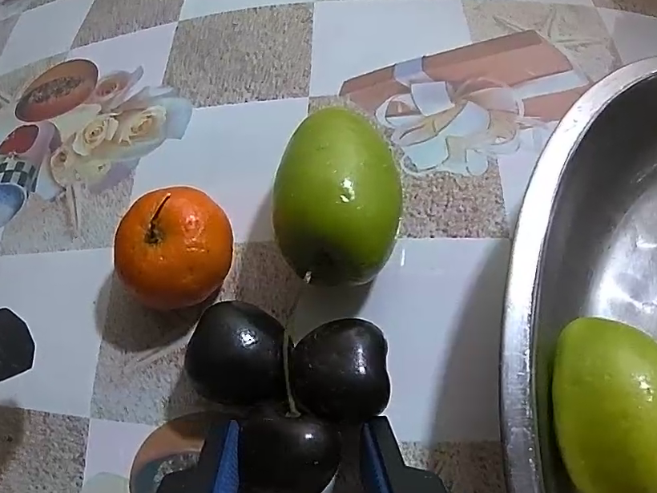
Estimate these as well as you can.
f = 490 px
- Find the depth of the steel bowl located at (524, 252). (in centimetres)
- 10.7 cm
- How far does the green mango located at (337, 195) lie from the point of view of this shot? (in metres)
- 0.120 m
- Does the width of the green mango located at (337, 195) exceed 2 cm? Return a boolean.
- true
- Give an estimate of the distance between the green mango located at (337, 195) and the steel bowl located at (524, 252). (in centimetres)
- 4.8 cm
